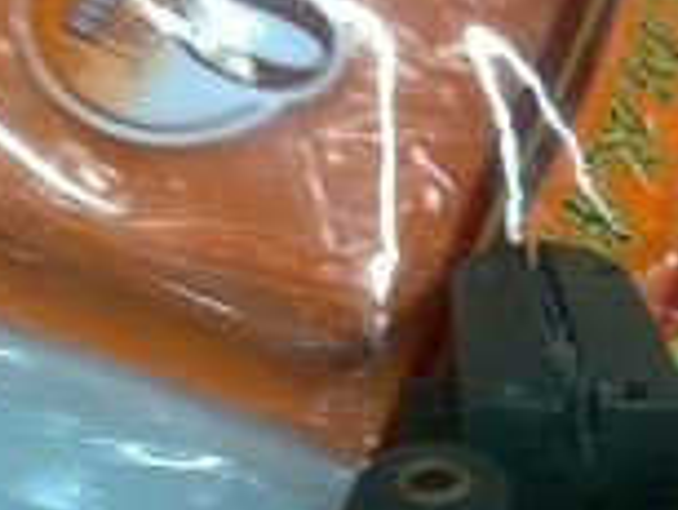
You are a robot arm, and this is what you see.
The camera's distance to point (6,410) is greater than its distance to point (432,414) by 3.9 centimeters.
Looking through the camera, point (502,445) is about 7.6 centimeters away.
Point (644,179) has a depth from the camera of 11.6 centimeters.
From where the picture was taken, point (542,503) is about 7.6 centimeters away.
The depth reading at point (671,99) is 11.8 centimeters.
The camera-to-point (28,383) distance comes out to 12.6 centimeters.
